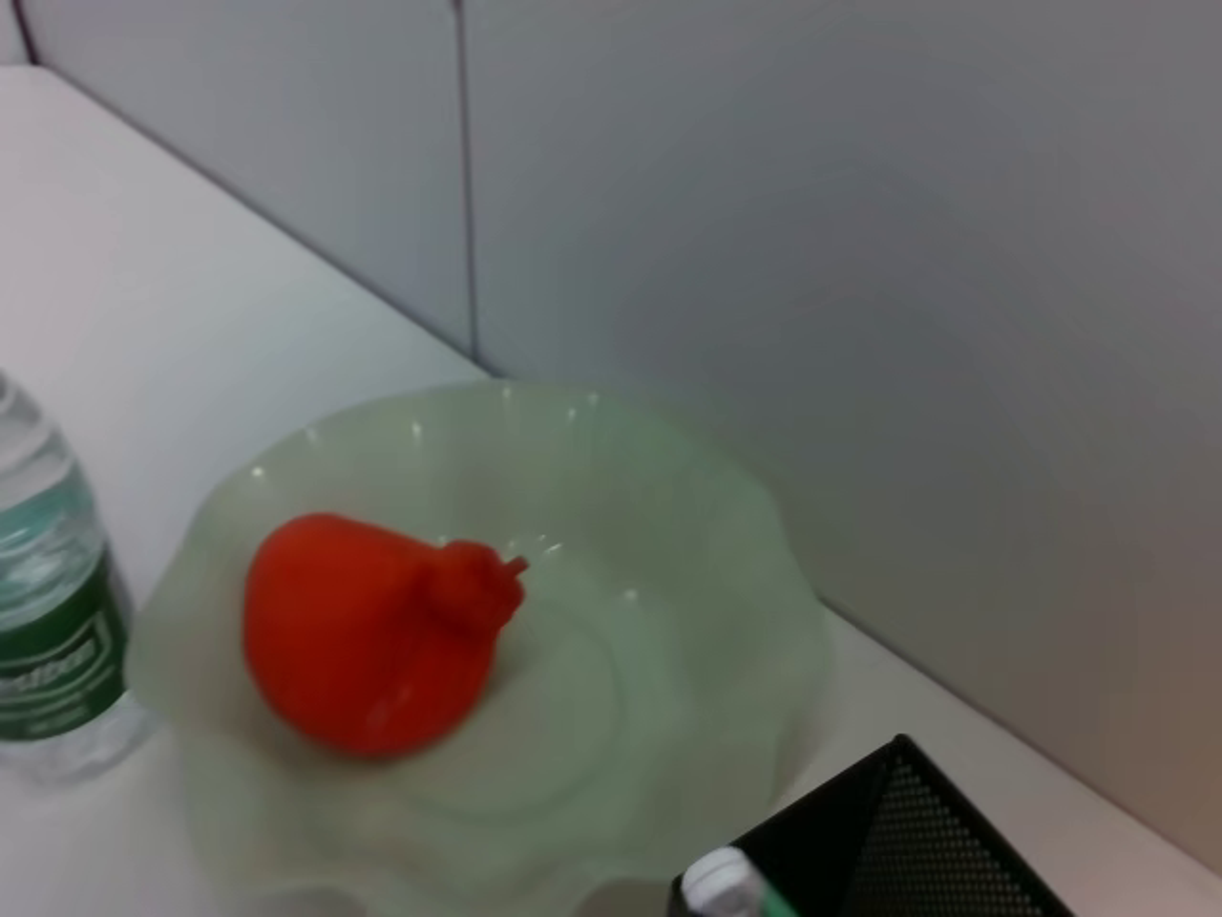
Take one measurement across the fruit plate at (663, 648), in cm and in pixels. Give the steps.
Actual size ~ 19.8 cm
Opposite edges: (183, 758), (786, 545)
Apparent size = sqrt((786 - 183)**2 + (758 - 545)**2) = 640 px
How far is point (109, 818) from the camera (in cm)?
37.0
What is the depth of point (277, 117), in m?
0.55
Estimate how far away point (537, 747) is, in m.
0.39
